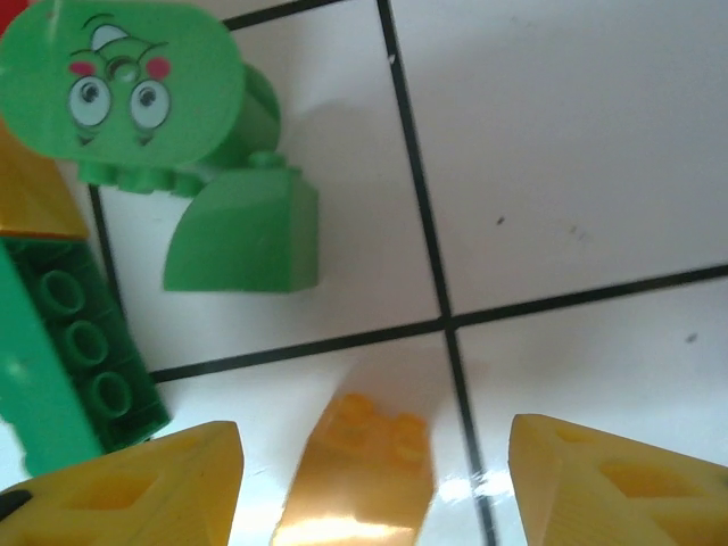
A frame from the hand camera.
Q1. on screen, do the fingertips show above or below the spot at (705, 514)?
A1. above

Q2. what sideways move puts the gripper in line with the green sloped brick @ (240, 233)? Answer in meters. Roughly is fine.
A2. left: 0.03

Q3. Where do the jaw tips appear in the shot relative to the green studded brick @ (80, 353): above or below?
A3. below

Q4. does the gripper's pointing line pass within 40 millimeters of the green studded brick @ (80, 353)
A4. no

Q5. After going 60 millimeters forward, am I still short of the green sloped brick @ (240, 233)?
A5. no

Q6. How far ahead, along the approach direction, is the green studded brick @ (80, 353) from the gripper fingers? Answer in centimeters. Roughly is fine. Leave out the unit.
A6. 3

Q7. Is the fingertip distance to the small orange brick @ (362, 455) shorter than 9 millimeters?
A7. no

